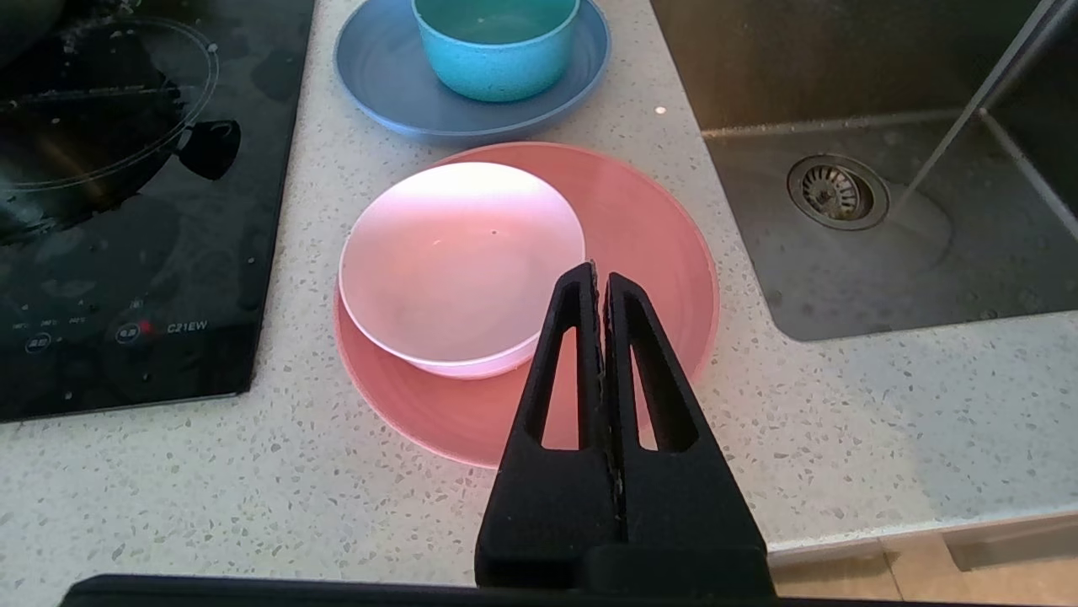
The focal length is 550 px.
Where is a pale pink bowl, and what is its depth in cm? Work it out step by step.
Position in the image: (466, 241)
Opposite edges: (405, 360), (509, 167)
Span in pixels = √((509 - 405)² + (360 - 167)²) = 219 px
True span ≈ 12.1 cm
Distance from the camera = focal length · true span / span in pixels = 550 · 12.1 / 219 = 30.4 cm
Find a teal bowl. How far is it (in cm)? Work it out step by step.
Position in the image: (492, 56)
Opposite edges: (424, 51), (571, 51)
Span in pixels = 571 - 424 = 147 px
True span ≈ 10.1 cm
Distance from the camera = focal length · true span / span in pixels = 550 · 10.1 / 147 = 37.8 cm
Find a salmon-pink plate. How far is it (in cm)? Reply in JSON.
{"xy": [450, 414], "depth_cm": 28.3}
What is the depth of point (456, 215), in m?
0.324
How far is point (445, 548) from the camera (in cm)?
26.3
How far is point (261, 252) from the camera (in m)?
0.347
